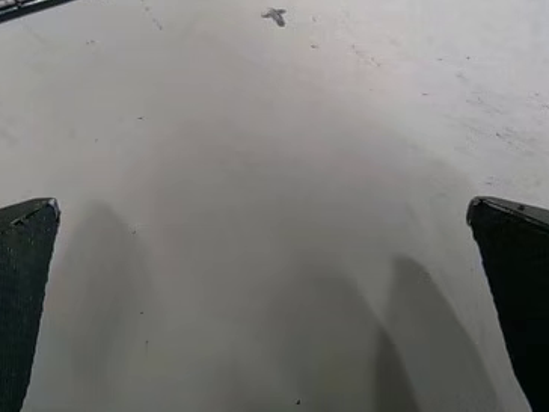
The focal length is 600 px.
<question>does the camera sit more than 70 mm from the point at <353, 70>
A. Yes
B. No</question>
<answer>A</answer>
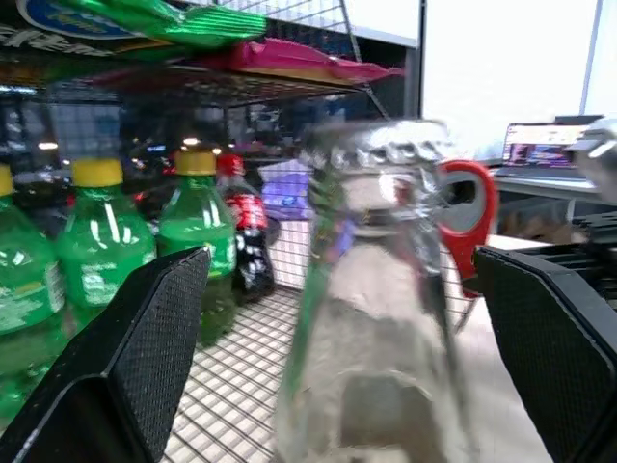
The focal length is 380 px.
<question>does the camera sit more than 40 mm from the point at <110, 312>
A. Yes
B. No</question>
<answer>A</answer>
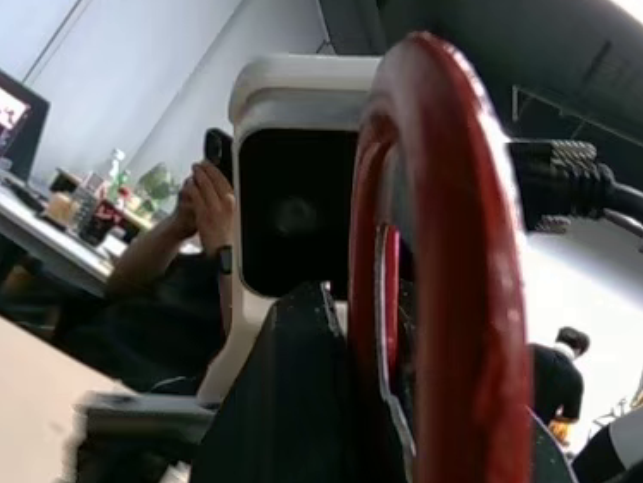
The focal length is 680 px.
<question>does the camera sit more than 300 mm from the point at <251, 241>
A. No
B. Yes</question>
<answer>A</answer>
